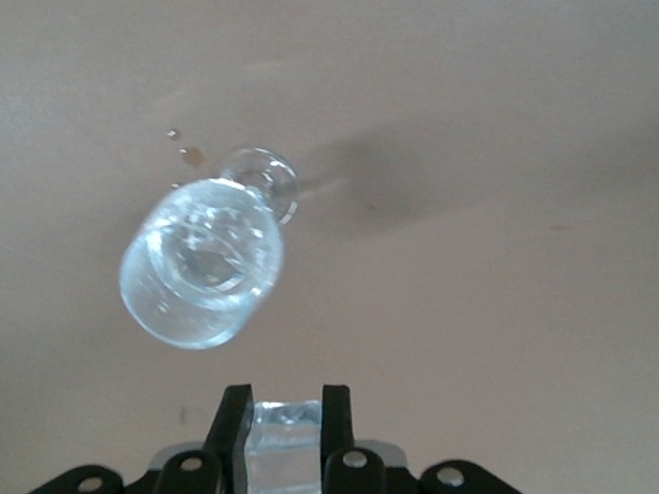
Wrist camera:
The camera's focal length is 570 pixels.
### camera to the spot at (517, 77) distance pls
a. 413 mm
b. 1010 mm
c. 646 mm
a

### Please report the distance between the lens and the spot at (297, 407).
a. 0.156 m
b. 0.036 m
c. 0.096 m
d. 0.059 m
a

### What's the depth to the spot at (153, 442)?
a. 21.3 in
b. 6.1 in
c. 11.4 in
a

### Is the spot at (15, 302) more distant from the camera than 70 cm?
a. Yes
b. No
b

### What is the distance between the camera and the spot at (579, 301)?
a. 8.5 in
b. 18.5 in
b

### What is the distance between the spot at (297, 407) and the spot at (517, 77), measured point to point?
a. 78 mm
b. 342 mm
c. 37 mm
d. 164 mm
b

